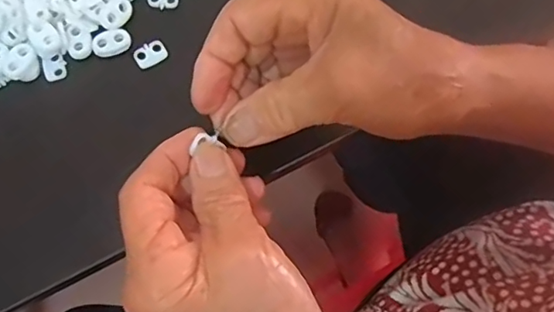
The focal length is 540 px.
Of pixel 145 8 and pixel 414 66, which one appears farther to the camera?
pixel 145 8

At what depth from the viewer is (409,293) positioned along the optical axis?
365 mm

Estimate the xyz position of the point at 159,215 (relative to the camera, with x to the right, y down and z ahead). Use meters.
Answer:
(-0.046, 0.023, 0.212)

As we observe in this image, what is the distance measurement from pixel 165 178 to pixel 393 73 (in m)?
0.103

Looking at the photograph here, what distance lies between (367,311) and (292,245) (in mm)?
553

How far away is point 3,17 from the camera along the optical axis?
0.992 feet

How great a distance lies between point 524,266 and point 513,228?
1.49 inches

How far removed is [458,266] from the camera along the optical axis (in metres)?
0.357

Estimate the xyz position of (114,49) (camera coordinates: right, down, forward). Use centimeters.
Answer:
(-9.7, -6.3, 31.8)

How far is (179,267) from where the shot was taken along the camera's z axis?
0.201m

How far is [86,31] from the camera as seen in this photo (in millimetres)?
317

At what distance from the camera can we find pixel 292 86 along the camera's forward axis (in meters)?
0.229

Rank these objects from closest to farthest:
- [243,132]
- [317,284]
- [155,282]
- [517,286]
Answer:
1. [155,282]
2. [243,132]
3. [517,286]
4. [317,284]

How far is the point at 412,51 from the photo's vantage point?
0.730ft

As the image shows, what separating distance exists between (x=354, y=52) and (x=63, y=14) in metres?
0.188

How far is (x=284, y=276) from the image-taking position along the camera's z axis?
21.4 cm

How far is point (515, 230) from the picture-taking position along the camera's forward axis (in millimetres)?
368

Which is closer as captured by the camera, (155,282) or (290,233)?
(155,282)

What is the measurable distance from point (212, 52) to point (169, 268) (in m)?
0.096

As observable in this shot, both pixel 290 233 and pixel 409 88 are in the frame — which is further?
pixel 290 233

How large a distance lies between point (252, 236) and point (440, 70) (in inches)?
3.98

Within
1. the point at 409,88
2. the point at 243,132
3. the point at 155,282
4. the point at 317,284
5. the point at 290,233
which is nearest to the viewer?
the point at 155,282

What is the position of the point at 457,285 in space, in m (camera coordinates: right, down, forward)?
(0.112, 0.080, 0.346)
